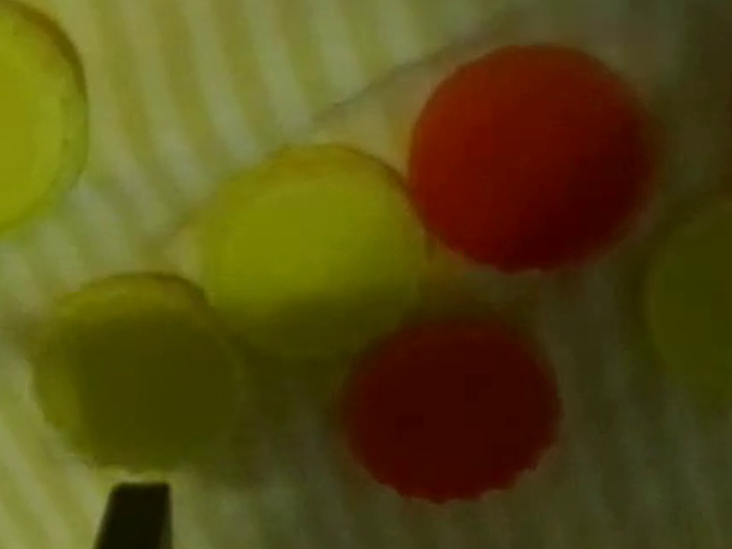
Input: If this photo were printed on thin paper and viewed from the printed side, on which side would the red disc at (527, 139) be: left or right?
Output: right
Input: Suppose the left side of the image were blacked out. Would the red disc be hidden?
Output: no
